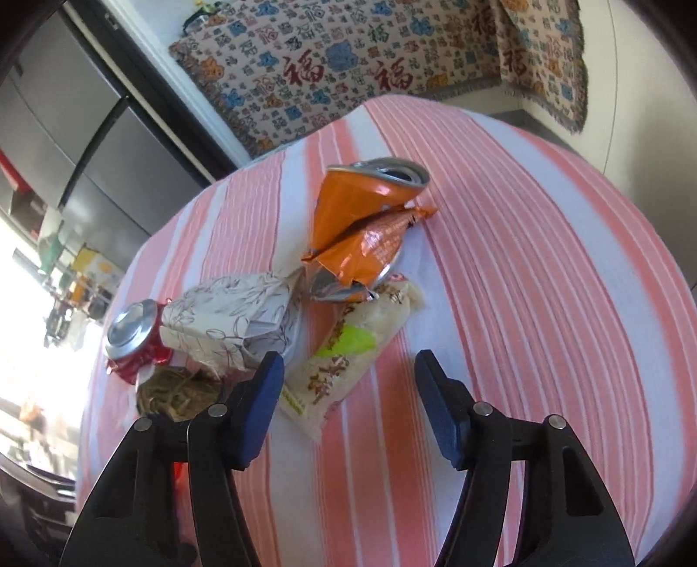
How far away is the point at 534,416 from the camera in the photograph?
0.275 ft

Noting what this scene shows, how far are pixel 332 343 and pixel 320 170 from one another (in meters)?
0.174

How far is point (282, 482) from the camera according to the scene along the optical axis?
0.367ft

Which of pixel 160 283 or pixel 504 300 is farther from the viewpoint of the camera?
pixel 160 283

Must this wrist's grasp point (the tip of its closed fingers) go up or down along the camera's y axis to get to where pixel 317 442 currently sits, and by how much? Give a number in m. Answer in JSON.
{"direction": "down", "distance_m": 0.040}

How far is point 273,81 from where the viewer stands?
60.7cm

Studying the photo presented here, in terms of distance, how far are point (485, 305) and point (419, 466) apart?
3.19 inches

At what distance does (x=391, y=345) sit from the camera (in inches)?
5.09

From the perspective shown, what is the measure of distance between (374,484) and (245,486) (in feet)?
0.254

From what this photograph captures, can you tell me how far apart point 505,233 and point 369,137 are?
0.161 meters

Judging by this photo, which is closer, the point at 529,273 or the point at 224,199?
the point at 529,273

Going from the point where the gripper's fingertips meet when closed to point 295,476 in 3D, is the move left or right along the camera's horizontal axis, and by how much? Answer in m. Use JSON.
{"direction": "left", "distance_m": 0.027}

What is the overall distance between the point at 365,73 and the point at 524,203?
0.763 m

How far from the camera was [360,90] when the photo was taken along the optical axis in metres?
0.661

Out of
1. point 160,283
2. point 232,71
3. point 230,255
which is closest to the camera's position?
point 230,255

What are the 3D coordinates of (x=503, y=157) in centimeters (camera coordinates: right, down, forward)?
(11.3, -9.3, 15.1)

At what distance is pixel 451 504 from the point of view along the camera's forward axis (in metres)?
0.080

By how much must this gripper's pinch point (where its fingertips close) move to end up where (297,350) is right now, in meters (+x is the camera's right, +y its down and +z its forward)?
(-0.029, -0.001, 0.020)

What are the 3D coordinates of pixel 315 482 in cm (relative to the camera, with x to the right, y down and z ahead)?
(-1.5, 9.5, 10.7)

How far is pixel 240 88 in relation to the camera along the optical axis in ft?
1.987

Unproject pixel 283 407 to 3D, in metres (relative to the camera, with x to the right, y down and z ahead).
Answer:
(-0.031, 0.059, 0.121)

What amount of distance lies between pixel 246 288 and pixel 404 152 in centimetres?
15.7

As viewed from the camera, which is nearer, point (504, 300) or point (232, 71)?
point (504, 300)

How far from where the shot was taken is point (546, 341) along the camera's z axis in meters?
0.095

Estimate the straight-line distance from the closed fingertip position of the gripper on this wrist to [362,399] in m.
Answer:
0.020

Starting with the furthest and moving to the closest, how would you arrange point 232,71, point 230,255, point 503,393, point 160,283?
point 232,71, point 160,283, point 230,255, point 503,393

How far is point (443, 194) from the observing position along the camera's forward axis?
0.159 meters
